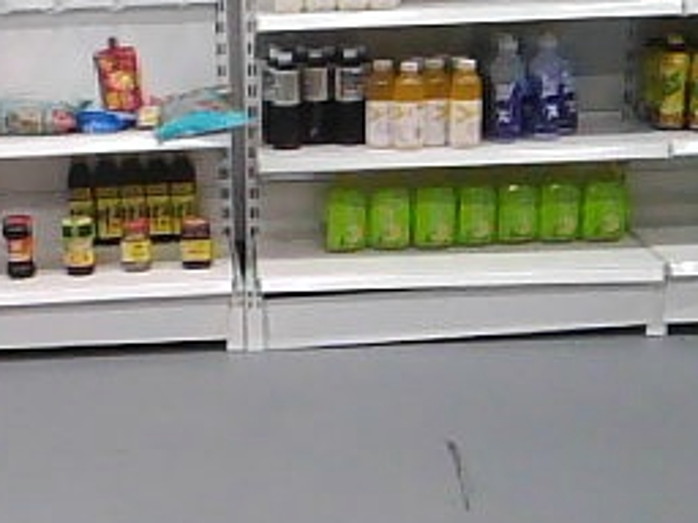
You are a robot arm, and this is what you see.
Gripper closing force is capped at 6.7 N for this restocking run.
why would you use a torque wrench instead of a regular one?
It lets you tighten a fastener to a set torque so you don't over- or under-tighten it.

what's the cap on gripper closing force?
6.7 N

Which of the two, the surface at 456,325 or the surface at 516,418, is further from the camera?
The surface at 456,325

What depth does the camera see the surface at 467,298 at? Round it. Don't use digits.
Ten feet

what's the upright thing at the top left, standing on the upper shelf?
It's a red pouch-like package with some yellow on it.

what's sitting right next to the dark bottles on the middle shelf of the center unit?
The orange drink bottles with white lower labels are right next to them.

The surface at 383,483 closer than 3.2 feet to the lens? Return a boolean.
False

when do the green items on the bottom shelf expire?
Can't tell, no readable expiry date shows in the photo.

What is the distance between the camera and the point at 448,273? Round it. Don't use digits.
Ten feet

